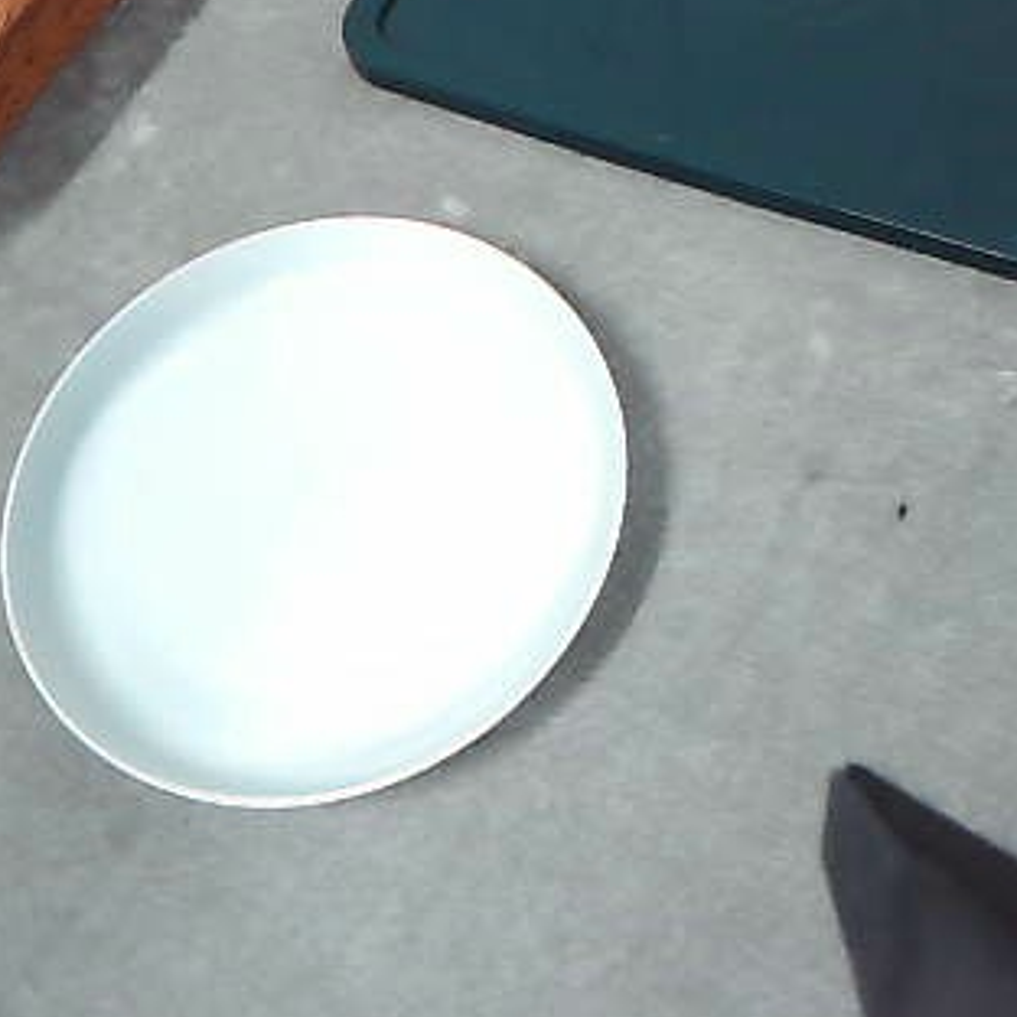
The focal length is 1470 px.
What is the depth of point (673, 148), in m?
0.453
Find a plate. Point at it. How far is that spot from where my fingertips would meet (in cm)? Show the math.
Where the fingertips would meet: pixel (383, 817), depth: about 12.3 cm
Plate: pixel (314, 503), depth: about 43.1 cm
Forward = object depth - fingertip depth = 43.1 - 12.3 = 30.8 cm
Right of the fingertips: about -1.8 cm
Down from the fingertips: about -1.8 cm
Distance = sqrt(forward^2 + right^2 + down^2) = sqrt(30.8^2 + (-1.8)^2 + (-1.8)^2) = 30.9 cm
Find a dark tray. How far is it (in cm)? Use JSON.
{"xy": [937, 27], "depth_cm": 45.0}
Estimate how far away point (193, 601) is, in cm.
42.7
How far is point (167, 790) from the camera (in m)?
0.390
